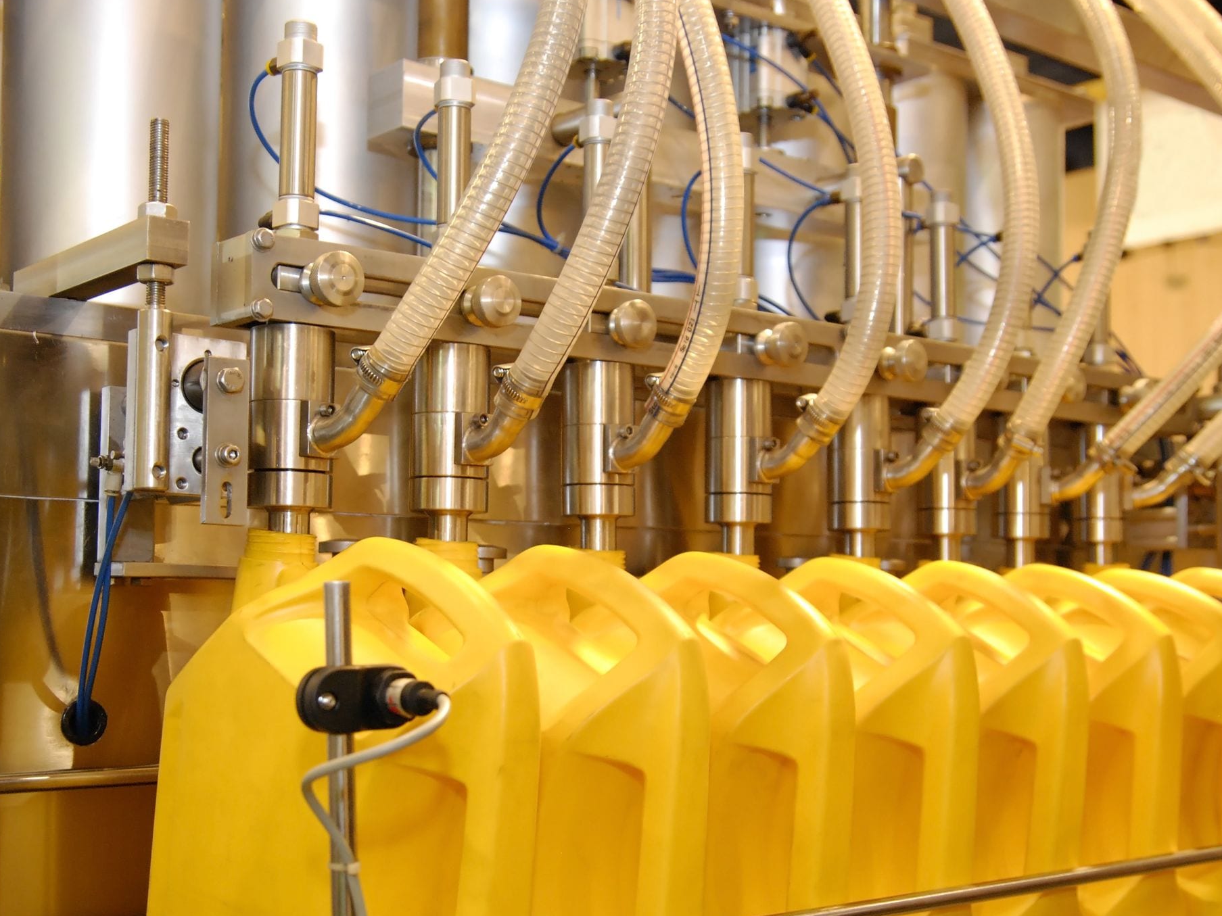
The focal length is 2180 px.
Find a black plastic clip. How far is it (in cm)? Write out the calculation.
Position in the image: (362, 697)
Edge pixels: (298, 701), (439, 695)
Size in the image = √((439 - 298)² + (701 - 695)²) = 141 px
Real size ≈ 6.7 cm
Depth = focal length · real size / size in the image = 2180 · 6.7 / 141 = 103.6 cm
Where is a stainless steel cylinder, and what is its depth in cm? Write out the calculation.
Position in the image: (298, 126)
Edge pixels: (293, 224), (301, 21)
Size in the image = √((301 - 293)² + (224 - 21)²) = 203 px
Real size ≈ 12.5 cm
Depth = focal length · real size / size in the image = 2180 · 12.5 / 203 = 134.2 cm
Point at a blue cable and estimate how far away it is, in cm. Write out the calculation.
Position in the image: (97, 620)
Edge pixels: (76, 731), (122, 495)
Size in the image = √((122 - 76)² + (731 - 495)²) = 240 px
Real size ≈ 14.4 cm
Depth = focal length · real size / size in the image = 2180 · 14.4 / 240 = 130.8 cm
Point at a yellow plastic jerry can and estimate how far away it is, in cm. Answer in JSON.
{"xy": [772, 782], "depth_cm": 132.3}
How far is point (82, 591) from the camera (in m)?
1.309
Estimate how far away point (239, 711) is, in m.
1.197
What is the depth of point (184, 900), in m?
1.225
